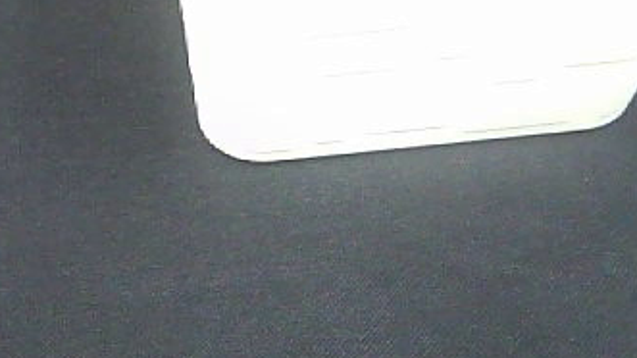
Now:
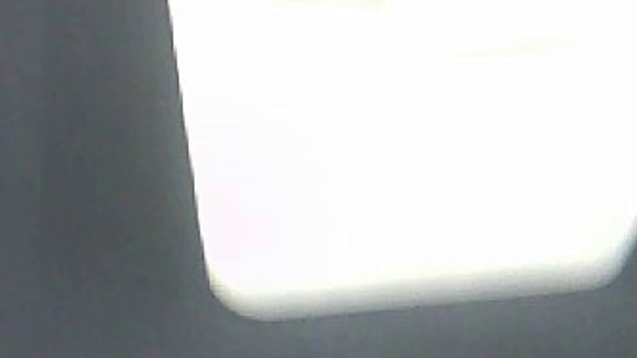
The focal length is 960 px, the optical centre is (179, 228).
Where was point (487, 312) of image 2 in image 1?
[486, 163]
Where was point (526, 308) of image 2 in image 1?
[526, 159]
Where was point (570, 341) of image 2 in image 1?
[570, 190]
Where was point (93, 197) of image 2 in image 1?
[81, 56]
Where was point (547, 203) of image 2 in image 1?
[551, 41]
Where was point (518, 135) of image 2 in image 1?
out of view
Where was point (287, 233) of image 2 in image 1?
[281, 78]
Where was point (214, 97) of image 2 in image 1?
out of view
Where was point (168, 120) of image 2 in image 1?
out of view
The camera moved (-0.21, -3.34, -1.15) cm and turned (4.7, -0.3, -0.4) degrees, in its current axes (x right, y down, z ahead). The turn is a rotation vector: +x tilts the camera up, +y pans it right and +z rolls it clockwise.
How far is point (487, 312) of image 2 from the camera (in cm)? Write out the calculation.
Match in image 1: (486, 163)
Lens distortion: small
With the camera's turn undone = (486, 163) rotated by (-4.7, 0.3, 0.4) degrees = (491, 244)
Parallax in y = 244 - 312 = -68 px
Pixels from centre = 244 - 228 = 16 px
Depth = (focal length · move down - pixels from centre · move ahead) / parallax = (960 · (-3.34) - 16 · (-1.15)) / (-68) = (-3206.4 - (-18.4)) / (-68) = -3188 / (-68) = 46.9 cm
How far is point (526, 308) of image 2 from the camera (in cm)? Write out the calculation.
Match in image 1: (526, 159)
Lens distortion: small
With the camera's turn undone = (526, 159) rotated by (-4.7, 0.3, 0.4) degrees = (531, 240)
Parallax in y = 240 - 308 = -68 px
Pixels from centre = 240 - 228 = 12 px
Depth = (focal length · move down - pixels from centre · move ahead) / parallax = (960 · (-3.34) - 12 · (-1.15)) / (-68) = (-3206.4 - (-13.8)) / (-68) = -3192.6 / (-68) = 46.9 cm
